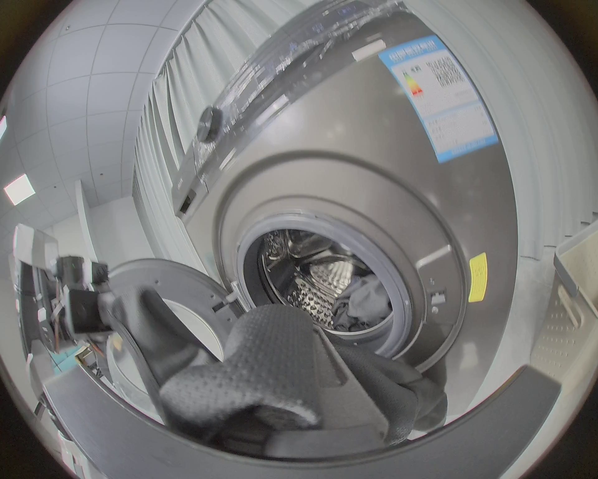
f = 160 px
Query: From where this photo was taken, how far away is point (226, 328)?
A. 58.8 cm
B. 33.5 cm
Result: B
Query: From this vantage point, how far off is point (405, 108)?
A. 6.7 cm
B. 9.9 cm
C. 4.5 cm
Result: B
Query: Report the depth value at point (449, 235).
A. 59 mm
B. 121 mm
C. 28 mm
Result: B
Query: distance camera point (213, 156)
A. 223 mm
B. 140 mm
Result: A
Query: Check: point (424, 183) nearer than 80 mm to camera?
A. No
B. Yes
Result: A
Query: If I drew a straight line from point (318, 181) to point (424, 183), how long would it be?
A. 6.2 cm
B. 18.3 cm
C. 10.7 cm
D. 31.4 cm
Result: C
